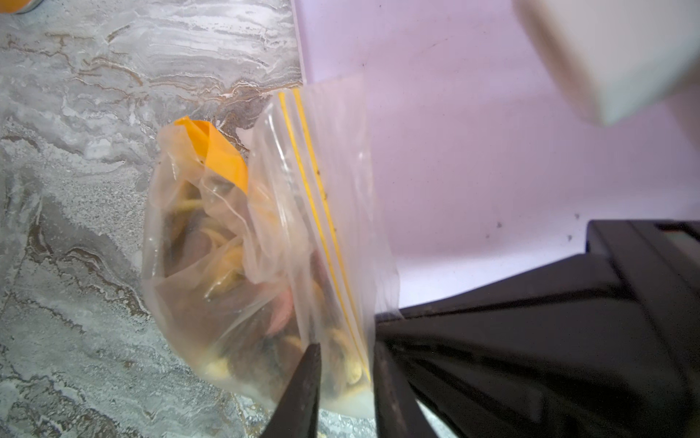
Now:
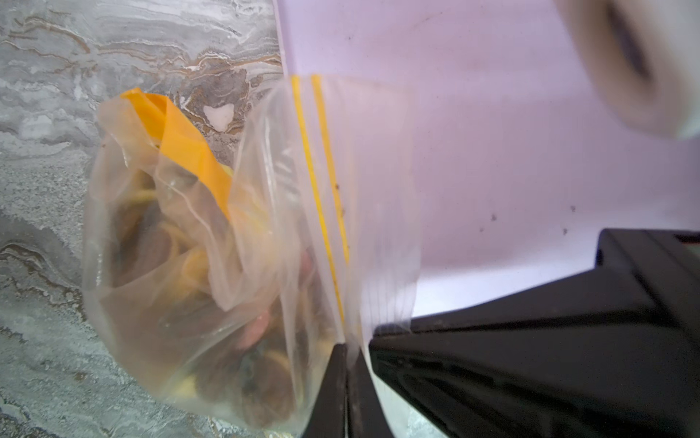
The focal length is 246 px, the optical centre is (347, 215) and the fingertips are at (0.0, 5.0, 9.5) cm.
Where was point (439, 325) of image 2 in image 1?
[428, 310]
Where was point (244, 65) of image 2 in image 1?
[271, 92]
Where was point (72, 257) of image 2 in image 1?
[123, 259]
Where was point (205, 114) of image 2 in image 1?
[237, 135]
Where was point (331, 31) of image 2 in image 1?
[347, 58]
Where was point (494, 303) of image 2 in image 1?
[481, 289]
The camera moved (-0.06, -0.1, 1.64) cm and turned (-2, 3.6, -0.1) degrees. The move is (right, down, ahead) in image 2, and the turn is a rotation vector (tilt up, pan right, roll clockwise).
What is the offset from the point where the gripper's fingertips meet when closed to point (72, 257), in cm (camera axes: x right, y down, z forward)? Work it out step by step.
Match in image 1: (123, 259)
Lens distortion: small, but non-square pixels can throw off triangulation
Depth ≈ 16.8 cm
Right of the camera ≈ -18.9 cm
Down from the camera ≈ 2.7 cm
Offset = (right, down, depth) − fingertips = (-18.9, 2.7, 16.8) − (0.0, 5.0, 9.5) = (-18.9, -2.3, 7.3) cm
Between the fingers? no
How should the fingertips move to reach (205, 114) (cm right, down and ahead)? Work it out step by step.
Match in image 1: (237, 135)
Lens distortion: small
Corrected for the turn = (237, 135) rotated by (2, -3.6, 0.1) degrees = (217, 123)
Parallax in x = 217 − 205 = 12 px
Pixels from centre = 217 − 347 = -130 px
Depth = (focal length × move right − pixels from centre × move ahead) ÷ parallax = (246 × (-0.06) − (-130) × 1.64) ÷ 12 = (-14.76 − (-213.2)) ÷ 12 = 198.44 ÷ 12 = 16.5 cm
Right of the camera ≈ -9.5 cm
Down from the camera ≈ -6.3 cm
Offset = (right, down, depth) − fingertips = (-9.5, -6.3, 16.5) − (0.0, 5.0, 9.5) = (-9.5, -11.3, 7.0) cm
Between the fingers? no
